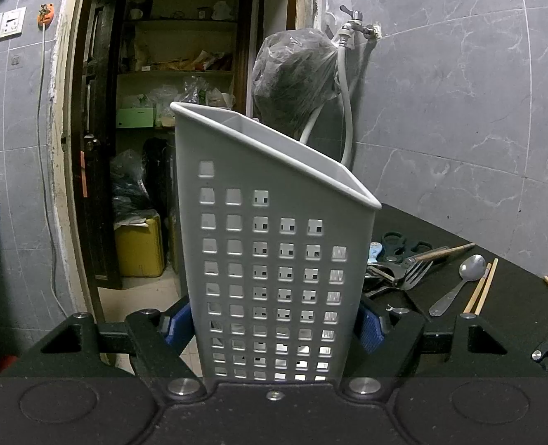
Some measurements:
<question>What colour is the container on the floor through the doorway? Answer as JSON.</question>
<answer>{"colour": "yellow"}</answer>
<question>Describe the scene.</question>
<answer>A gripper with blue pads holds a light grey plastic basket full of square holes. Behind it, a spoon, a fork, scissors and wooden sticks lie on a dark surface beside a grey tiled wall with a tap and a hanging plastic bag. On the left, an open doorway shows cluttered shelves and a yellow container on the floor.</answer>
<question>i need the depth for the grey perforated utensil holder at (272, 252)</question>
<answer>4.1 inches.</answer>
<question>What's the depth of the storeroom at (178, 45) in this frame?</question>
<answer>69.7 inches.</answer>
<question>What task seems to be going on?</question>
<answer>The gripper seems to be handling a perforated plastic basket, perhaps to store the utensils lying on the dark surface.</answer>
<question>distance between the black table at (519, 310) and the storeroom at (178, 45)?</question>
<answer>86.4 inches.</answer>
